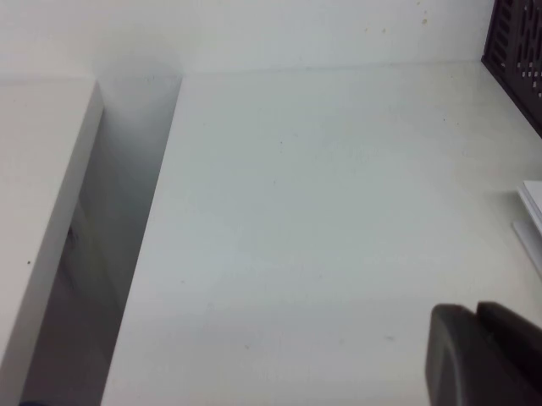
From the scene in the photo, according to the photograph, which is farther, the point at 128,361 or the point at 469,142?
the point at 469,142

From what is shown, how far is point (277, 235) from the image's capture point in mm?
386

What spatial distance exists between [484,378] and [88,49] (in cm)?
59.6

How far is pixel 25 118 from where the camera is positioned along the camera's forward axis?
1.797ft

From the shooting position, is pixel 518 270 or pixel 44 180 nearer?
pixel 518 270

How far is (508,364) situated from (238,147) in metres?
0.413

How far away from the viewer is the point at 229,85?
1.916 feet

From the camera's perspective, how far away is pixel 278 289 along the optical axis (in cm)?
34.4

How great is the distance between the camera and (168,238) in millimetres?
388

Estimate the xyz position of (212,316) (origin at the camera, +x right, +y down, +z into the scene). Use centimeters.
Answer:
(-3.5, 6.9, 32.9)

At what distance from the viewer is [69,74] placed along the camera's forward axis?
0.604 metres

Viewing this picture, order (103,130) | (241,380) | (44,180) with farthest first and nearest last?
1. (103,130)
2. (44,180)
3. (241,380)

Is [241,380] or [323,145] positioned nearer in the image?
[241,380]

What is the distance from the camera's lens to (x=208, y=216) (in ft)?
1.336

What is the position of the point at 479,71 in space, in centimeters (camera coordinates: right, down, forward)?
(23.8, -15.6, 57.9)

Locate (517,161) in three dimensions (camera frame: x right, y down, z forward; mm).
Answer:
(216, -41, 445)

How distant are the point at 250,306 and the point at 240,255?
4.8 cm

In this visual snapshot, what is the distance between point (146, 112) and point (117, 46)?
8.7cm

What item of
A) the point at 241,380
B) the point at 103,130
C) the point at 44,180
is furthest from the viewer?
the point at 103,130

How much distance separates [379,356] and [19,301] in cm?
23.8

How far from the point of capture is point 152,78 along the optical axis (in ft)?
1.995

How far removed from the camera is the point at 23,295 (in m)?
0.352

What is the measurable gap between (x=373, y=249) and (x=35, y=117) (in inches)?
15.45
